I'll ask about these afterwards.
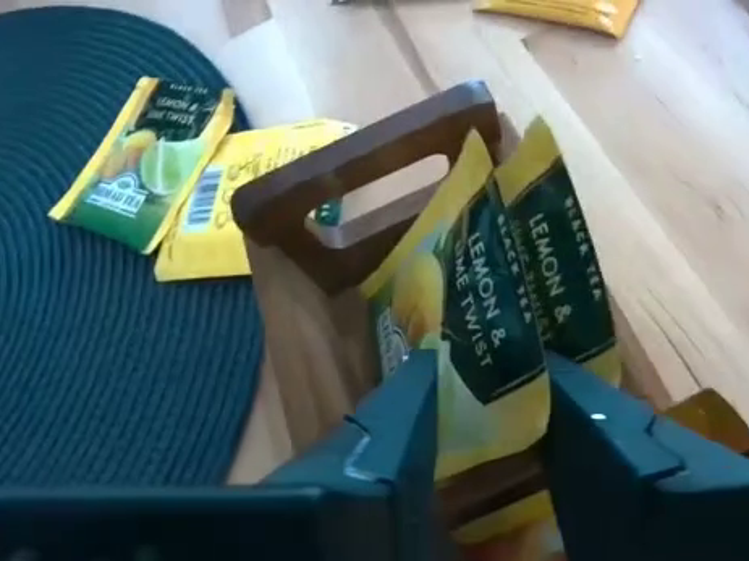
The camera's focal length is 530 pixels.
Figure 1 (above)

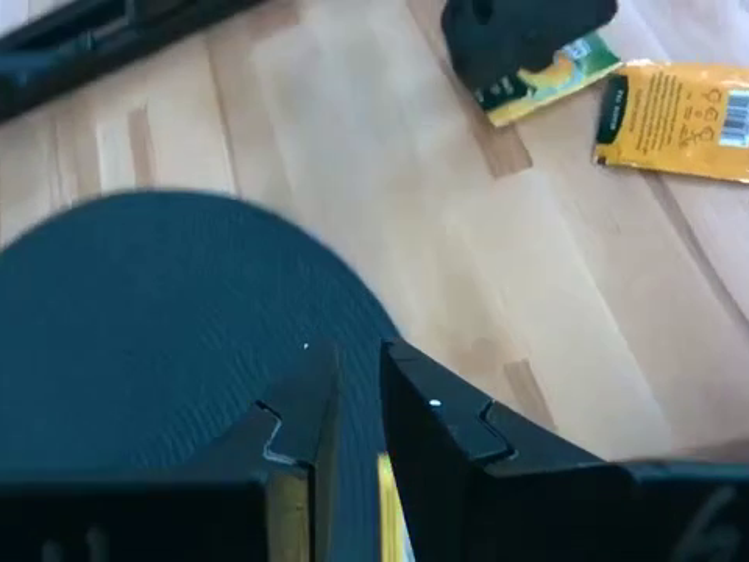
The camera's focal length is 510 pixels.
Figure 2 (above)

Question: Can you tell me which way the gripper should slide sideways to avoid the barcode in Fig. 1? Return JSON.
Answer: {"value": "right"}

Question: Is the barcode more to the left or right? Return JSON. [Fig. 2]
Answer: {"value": "right"}

